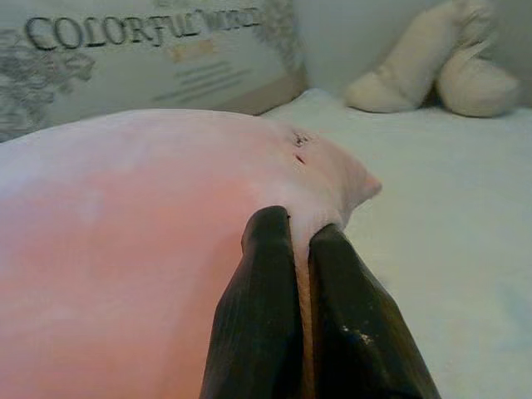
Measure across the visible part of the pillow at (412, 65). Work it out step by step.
Real size ≈ 16.2 cm
Opposite edges: (395, 48), (432, 84)
Apparent size = √((432 − 395)² + (84 − 48)²) = 52 px
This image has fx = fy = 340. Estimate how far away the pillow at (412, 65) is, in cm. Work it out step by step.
Distance = focal length × real size ÷ apparent size = 340 × 16.2 ÷ 52 = 105.9 cm
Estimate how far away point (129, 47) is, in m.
0.749
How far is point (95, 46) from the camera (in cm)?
69.3
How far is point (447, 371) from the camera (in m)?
0.321
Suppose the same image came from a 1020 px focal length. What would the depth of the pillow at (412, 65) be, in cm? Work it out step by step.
Distance = focal length × real size ÷ apparent size = 1020 × 16.2 ÷ 52 = 317.8 cm
